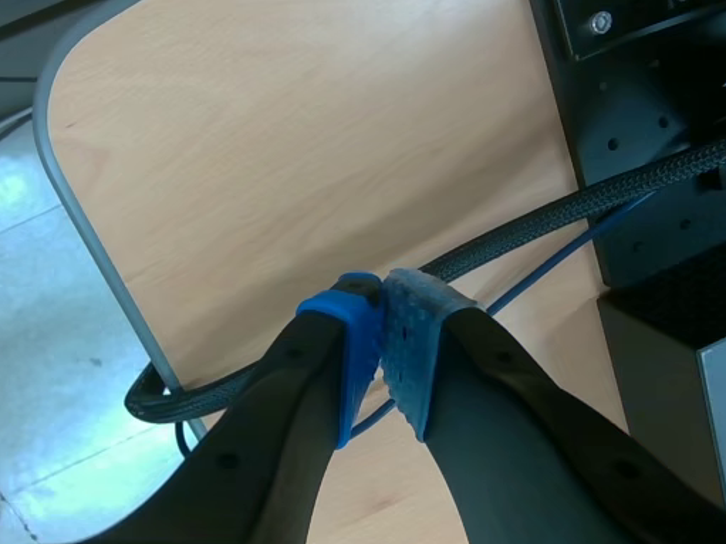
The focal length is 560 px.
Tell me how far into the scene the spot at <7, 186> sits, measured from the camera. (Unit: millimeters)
916 millimeters
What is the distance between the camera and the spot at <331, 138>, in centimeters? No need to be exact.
27 centimeters
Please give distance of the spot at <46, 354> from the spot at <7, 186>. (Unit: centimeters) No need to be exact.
31 centimeters
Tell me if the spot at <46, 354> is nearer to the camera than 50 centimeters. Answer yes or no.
no
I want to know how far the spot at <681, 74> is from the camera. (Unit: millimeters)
292 millimeters
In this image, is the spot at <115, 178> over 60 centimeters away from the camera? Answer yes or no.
no
